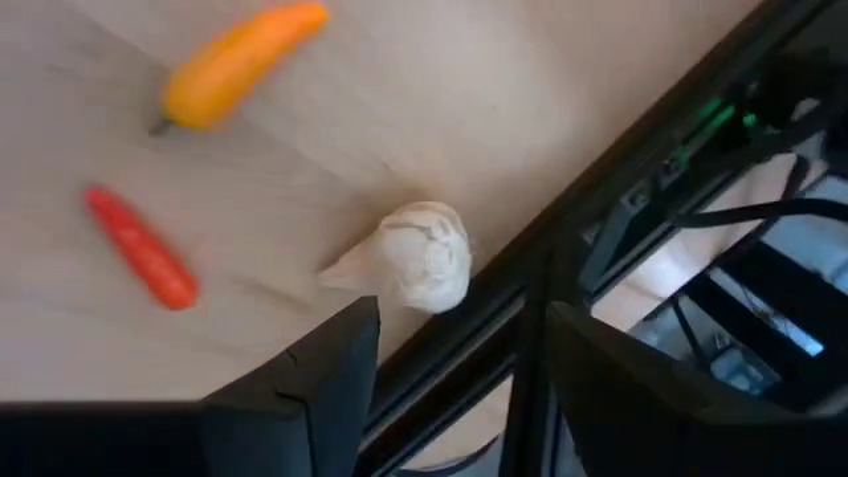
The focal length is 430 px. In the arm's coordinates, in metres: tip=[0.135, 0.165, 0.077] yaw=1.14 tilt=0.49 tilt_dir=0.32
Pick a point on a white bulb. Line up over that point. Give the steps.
White bulb: at (412, 255)
Going straight down, the gripper lands at: (380, 155)
Offset right in the picture: about 0.002 m
Offset up in the picture: about -0.026 m
Picture right, in the arm's axes = (cos(yaw), sin(yaw)) = (cos(1.14), sin(1.14)) = (0.418, 0.909)
Picture up, in the arm's axes = (-sin(yaw), cos(yaw)) = (-0.909, 0.418)
Move = offset right * picture right + offset up * picture up = 0.002 * (0.418, 0.909) + (-0.026) * (-0.909, 0.418) = (0.024, -0.009) m
New position = tip + move = (0.135, 0.165) + (0.024, -0.009) = (0.159, 0.156) m
Distance to move = sqrt(0.024^2 + (-0.009)^2) = 0.026 m
Lined up to begin with (within 0.02 m)? 0.026 >= 0.02, so no
